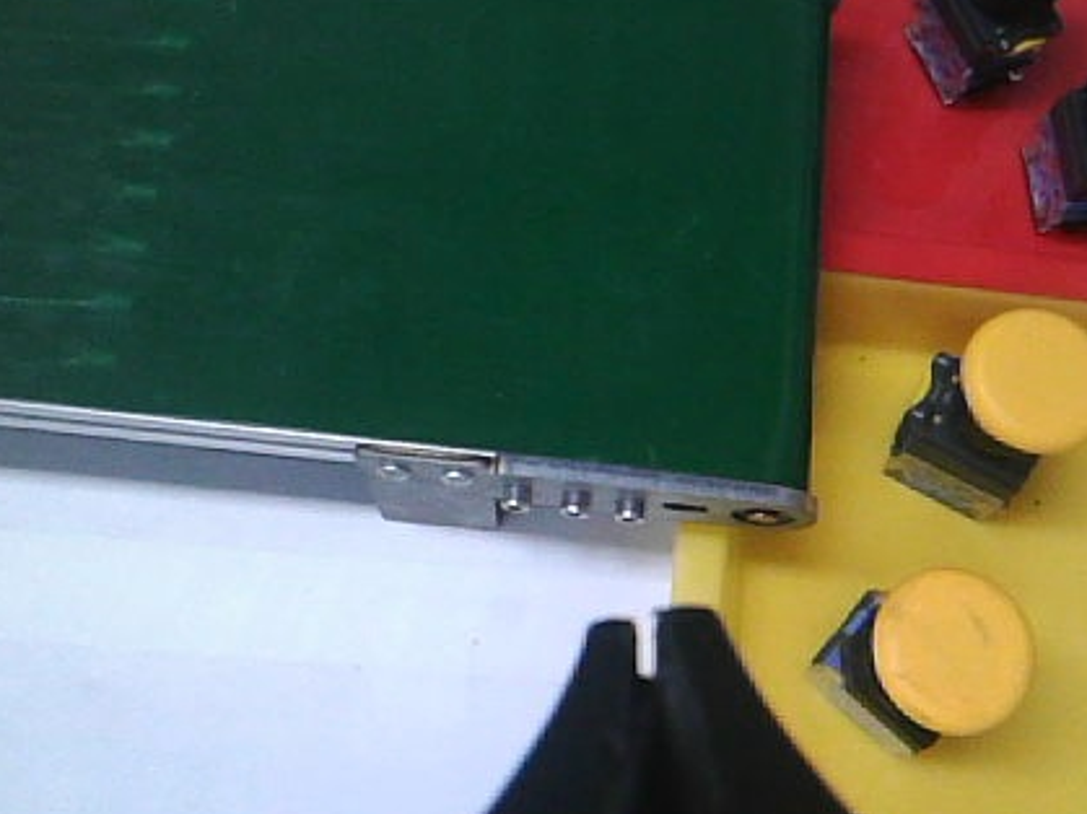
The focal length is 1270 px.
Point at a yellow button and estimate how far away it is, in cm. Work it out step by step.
Location: (1033, 372)
Opposite edges: (1037, 309), (1037, 452)
Span in the image = 452 − 309 = 143 px
Real span ≈ 3.7 cm
Depth = focal length × real span / span in the image = 1270 × 3.7 / 143 = 32.9 cm
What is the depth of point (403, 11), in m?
0.344
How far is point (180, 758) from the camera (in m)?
0.345
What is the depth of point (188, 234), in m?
0.318
